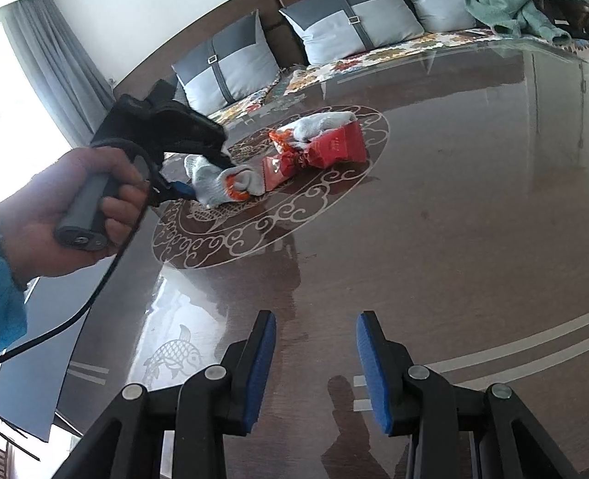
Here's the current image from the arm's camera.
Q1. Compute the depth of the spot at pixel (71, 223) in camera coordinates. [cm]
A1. 14.1 cm

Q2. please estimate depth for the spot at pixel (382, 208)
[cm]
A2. 21.2 cm

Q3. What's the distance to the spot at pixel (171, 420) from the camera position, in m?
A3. 0.065 m

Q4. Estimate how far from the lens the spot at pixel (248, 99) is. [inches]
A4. 47.5 in

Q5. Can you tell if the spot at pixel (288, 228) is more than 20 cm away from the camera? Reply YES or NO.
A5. YES

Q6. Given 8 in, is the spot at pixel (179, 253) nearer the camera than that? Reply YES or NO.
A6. NO

